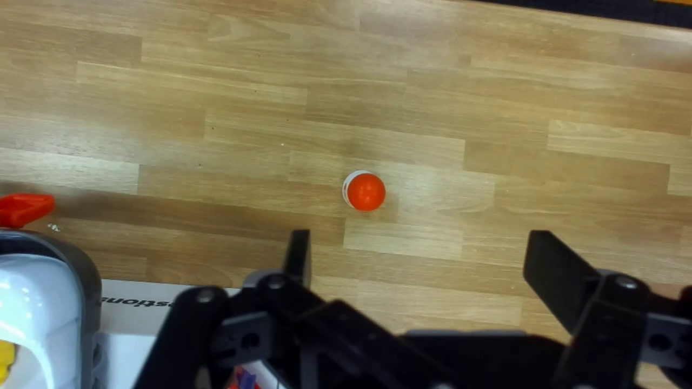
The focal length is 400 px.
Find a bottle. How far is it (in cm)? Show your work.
Position in the image: (365, 191)
Edges: (357, 210), (370, 172)
Size in the image = √((370 - 357)² + (210 - 172)²) = 40 px
Actual size ≈ 3.0 cm
Depth = focal length × actual size / size in the image = 400 × 3.0 / 40 = 30.0 cm
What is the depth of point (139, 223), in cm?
34.7
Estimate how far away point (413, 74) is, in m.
0.346
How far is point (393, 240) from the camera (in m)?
0.356
